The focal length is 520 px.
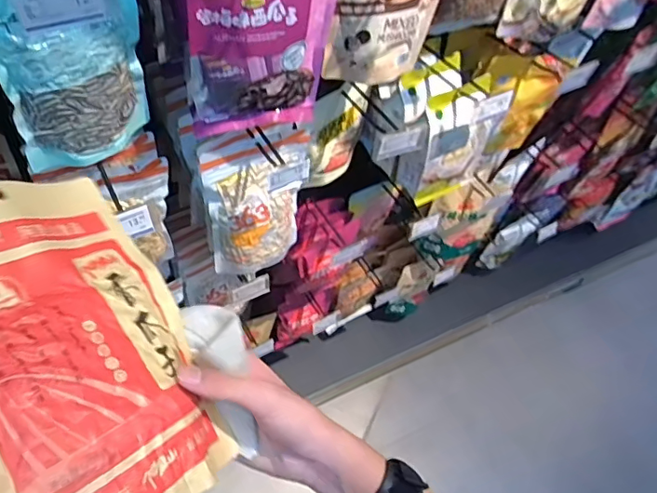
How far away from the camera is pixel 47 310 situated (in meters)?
0.32

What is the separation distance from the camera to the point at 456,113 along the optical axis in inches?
35.18

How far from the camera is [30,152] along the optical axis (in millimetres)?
575

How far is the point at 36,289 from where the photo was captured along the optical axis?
0.33 meters

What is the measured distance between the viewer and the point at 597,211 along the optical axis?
1.90 metres

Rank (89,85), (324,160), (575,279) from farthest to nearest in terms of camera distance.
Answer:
(575,279) → (324,160) → (89,85)

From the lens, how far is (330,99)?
85.8 cm

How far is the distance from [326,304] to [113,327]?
1.08 metres

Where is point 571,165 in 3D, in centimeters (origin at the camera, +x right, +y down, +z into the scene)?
(59.3, -20.5, 137.8)

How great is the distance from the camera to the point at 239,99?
2.119 ft

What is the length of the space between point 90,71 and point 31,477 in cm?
42.2

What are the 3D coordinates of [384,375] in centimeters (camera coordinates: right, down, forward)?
(17.3, 42.0, 174.8)

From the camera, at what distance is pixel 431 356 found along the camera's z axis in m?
1.87

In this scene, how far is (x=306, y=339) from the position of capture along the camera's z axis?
5.237 feet

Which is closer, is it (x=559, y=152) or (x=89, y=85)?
(x=89, y=85)

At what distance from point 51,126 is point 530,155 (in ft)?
3.57

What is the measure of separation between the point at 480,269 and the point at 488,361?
16.28 inches

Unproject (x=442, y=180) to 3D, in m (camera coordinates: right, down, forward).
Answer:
(0.203, -0.122, 0.988)

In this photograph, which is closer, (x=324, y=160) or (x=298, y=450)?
(x=298, y=450)

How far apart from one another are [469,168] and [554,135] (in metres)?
0.48

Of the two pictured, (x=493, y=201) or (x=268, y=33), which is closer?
(x=268, y=33)

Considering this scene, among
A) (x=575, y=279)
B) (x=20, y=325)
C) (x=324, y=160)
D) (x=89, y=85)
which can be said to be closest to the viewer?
(x=20, y=325)

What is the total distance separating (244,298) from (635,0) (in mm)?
845
